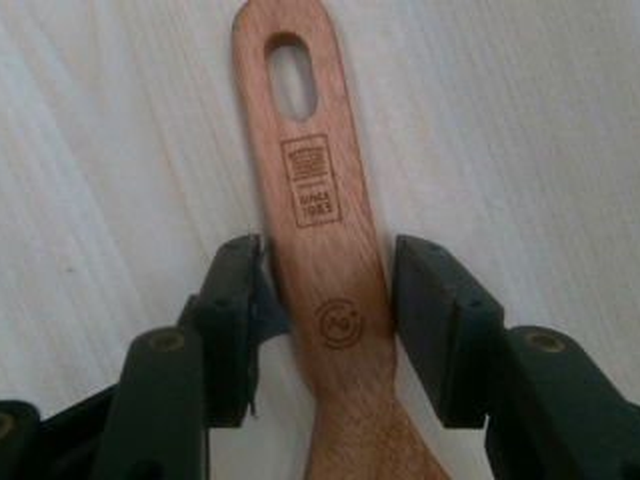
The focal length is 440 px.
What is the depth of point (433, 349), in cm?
7.4
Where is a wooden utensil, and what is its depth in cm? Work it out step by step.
Pixel: (315, 201)
Edge pixels: (273, 257), (375, 232)
Size in the image = √((375 − 273)² + (257 − 232)²) = 105 px
Physical size ≈ 2.5 cm
Depth = focal length × physical size ÷ size in the image = 440 × 2.5 ÷ 105 = 10.5 cm
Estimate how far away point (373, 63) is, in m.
0.106
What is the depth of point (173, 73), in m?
0.106
